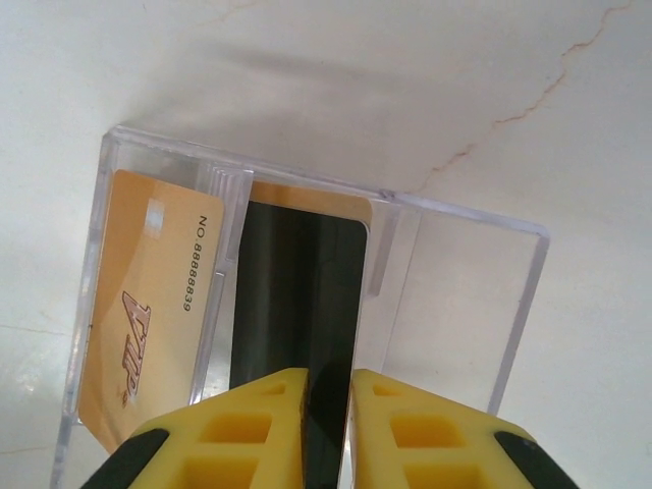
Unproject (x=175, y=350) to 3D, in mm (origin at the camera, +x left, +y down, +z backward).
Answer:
(36, 26, -98)

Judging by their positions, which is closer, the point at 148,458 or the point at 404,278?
the point at 148,458

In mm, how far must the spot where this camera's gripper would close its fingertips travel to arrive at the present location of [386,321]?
63

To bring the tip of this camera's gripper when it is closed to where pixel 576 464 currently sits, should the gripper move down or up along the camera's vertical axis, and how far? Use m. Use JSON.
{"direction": "down", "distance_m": 0.062}

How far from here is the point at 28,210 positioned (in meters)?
0.131

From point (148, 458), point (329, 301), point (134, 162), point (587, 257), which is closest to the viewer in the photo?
point (148, 458)

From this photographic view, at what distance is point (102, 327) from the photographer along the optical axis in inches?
4.58

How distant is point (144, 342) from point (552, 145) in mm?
154

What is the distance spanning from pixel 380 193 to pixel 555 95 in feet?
0.246

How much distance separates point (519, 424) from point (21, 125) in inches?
8.49

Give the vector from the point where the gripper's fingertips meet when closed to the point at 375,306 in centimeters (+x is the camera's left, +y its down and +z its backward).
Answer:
(-1.8, -1.0, -5.7)

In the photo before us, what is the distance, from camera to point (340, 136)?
14.0 cm

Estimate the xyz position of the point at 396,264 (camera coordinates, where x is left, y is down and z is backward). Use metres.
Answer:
(-0.027, 0.007, -0.149)

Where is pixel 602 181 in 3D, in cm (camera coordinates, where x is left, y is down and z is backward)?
(-10.8, -2.4, -15.4)

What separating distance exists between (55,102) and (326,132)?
8.8cm

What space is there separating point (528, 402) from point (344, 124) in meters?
0.136

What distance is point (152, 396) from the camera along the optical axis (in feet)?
0.338

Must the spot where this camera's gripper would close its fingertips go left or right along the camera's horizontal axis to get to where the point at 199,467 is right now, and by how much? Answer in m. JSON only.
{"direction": "left", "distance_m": 0.020}

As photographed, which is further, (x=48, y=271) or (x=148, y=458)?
(x=48, y=271)

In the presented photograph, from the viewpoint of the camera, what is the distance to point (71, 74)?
0.414 ft

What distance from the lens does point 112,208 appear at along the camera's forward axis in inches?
4.59

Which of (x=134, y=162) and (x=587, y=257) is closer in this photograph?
(x=134, y=162)

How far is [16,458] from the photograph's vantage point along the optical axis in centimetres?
14.4

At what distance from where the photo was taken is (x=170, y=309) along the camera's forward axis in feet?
0.324

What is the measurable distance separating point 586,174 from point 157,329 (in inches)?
6.31

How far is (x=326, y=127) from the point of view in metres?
0.139

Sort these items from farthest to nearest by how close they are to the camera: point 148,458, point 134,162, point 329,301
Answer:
point 134,162
point 329,301
point 148,458
